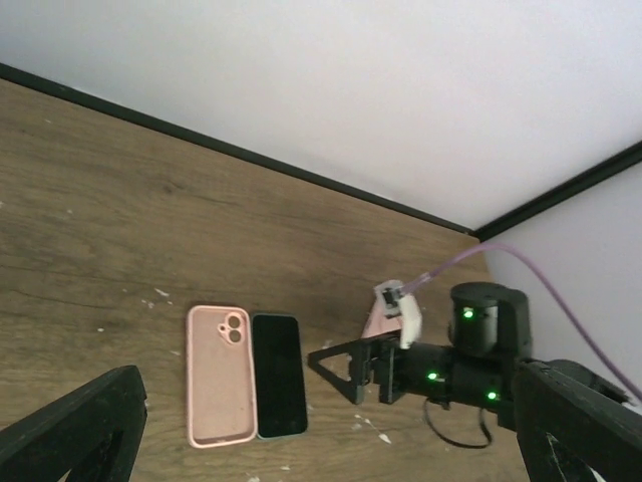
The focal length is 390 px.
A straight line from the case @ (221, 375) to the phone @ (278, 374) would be 7.3 centimeters long.
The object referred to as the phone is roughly 14.8 centimeters long.
